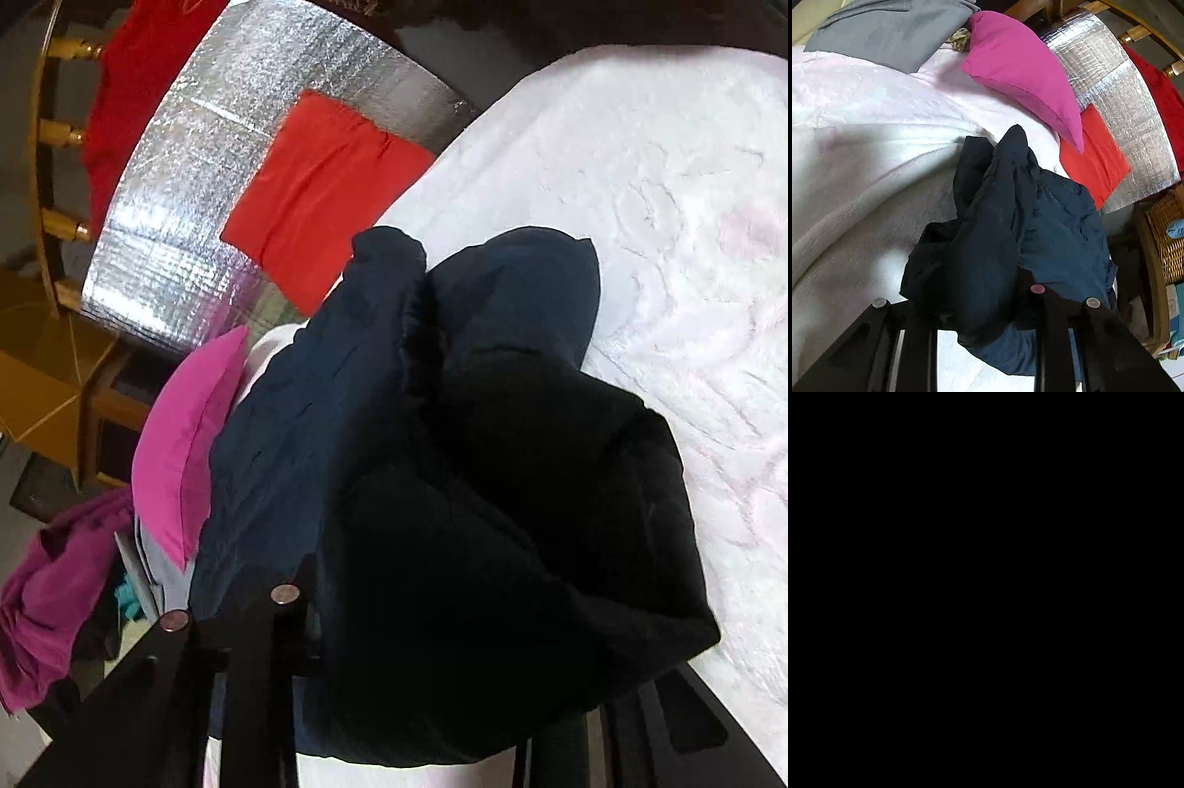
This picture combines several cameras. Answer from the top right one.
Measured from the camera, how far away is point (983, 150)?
0.20 metres

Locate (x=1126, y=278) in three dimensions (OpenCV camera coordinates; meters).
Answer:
(0.811, 0.461, 0.765)

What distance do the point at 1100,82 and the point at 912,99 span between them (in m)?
0.79

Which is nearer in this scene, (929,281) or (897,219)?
(929,281)

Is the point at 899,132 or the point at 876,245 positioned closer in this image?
the point at 876,245

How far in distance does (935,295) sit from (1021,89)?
32.9cm

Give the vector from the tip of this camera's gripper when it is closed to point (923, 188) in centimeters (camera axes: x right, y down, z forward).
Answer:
(-6.1, -4.9, 4.9)

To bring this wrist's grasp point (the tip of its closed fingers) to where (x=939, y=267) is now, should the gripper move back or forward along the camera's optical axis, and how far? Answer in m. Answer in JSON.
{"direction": "back", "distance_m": 0.046}

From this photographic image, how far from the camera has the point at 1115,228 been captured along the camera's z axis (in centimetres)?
93.8

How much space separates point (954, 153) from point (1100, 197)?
2.364 ft

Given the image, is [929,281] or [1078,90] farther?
[1078,90]

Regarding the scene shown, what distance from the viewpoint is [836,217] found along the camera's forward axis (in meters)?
0.10

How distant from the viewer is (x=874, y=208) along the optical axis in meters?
0.13

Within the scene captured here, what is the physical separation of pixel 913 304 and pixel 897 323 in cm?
1.3

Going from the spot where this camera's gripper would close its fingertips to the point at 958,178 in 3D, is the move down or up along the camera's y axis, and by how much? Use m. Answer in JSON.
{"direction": "up", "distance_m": 0.058}

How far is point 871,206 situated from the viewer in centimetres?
12.8

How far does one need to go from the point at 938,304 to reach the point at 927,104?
27.8 cm

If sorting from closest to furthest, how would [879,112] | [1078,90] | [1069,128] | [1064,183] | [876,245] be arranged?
[876,245] → [879,112] → [1064,183] → [1069,128] → [1078,90]

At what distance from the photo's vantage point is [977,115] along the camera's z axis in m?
0.36

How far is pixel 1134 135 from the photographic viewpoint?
0.65m

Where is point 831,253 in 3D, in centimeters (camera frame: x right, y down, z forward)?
(-11.0, 3.9, 9.1)

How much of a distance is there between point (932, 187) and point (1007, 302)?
140 mm

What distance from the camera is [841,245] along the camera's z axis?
0.10 meters

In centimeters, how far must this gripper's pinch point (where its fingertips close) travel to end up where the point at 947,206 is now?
7.8

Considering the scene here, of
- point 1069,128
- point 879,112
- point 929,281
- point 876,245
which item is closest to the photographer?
point 929,281

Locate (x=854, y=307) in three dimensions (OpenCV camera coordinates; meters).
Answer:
(-0.093, 0.076, 0.085)

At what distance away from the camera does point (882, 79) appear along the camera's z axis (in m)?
0.21
